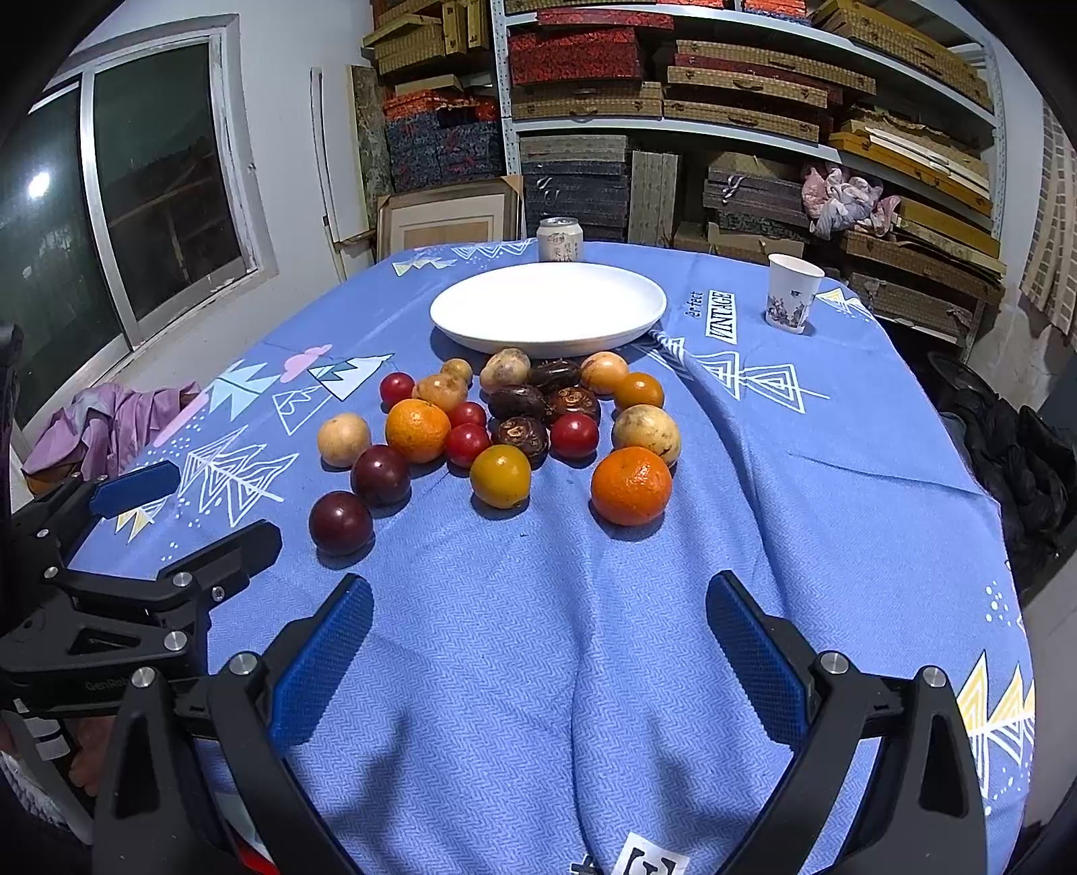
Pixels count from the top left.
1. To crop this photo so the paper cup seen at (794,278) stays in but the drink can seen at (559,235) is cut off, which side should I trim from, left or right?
left
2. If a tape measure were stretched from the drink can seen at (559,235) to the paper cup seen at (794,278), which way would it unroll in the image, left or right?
right
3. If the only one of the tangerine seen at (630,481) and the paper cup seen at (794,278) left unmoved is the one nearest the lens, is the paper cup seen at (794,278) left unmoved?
no
